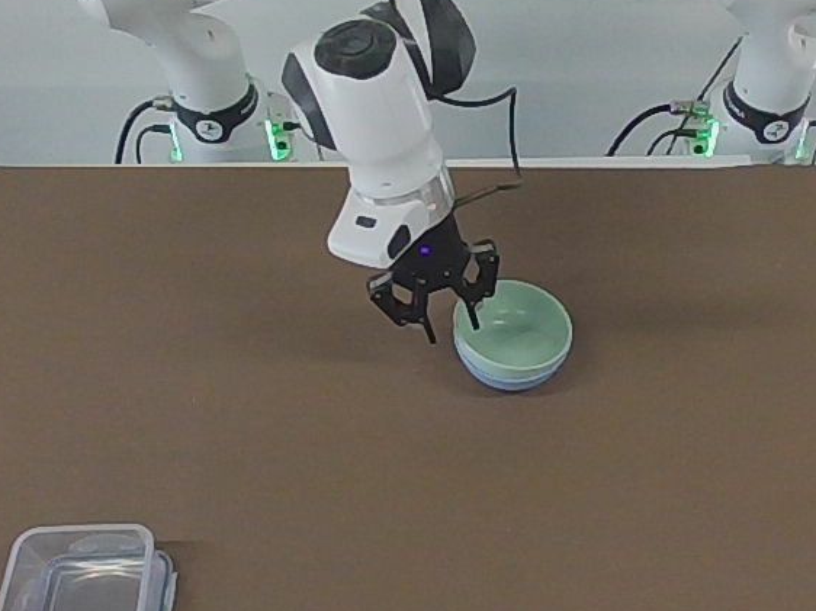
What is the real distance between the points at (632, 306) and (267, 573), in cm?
53.1
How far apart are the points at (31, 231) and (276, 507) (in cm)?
53.7
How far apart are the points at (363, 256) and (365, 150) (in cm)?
9.3
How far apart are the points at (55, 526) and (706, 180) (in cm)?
91.6
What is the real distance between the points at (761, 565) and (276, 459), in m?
0.528
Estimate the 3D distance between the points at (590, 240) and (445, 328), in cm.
23.7
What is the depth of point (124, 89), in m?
1.861
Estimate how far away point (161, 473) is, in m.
0.966
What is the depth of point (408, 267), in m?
0.857
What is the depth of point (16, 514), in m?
0.935
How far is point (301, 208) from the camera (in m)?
1.200
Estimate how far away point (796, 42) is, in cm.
121.1
